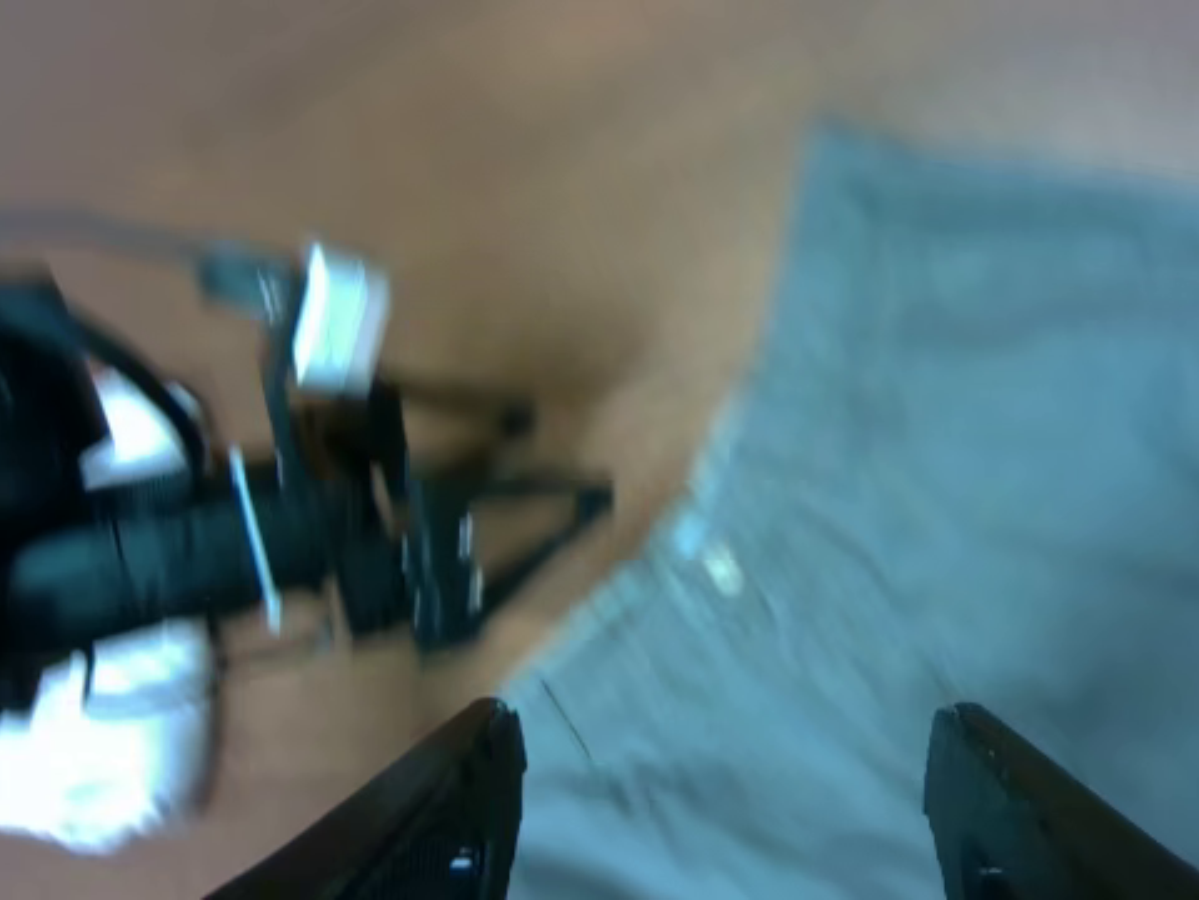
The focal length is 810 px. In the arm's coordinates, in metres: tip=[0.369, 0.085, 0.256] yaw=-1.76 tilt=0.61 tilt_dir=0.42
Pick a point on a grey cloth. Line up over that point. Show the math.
Grey cloth: at (1130, 451)
Going straight down, the gripper lands at: (960, 567)
Error right in the image: about 0.066 m
Error up in the image: about 0.048 m
Image right, in the arm's axes = (cos(yaw), sin(yaw)) = (cos(-1.76), sin(-1.76)) = (-0.188, -0.982)
Image up, in the arm's axes = (-sin(yaw), cos(yaw)) = (0.982, -0.188)
Move = error right * image right + error up * image up = 0.066 * (-0.188, -0.982) + 0.048 * (0.982, -0.188) = (0.035, -0.074) m
Target = tip + move = (0.369, 0.085) + (0.035, -0.074) = (0.404, 0.011) m
Distance to move = sqrt(0.035^2 + (-0.074)^2) = 0.082 m
Lined up already (within 0.02 m)? 0.082 >= 0.02, so no
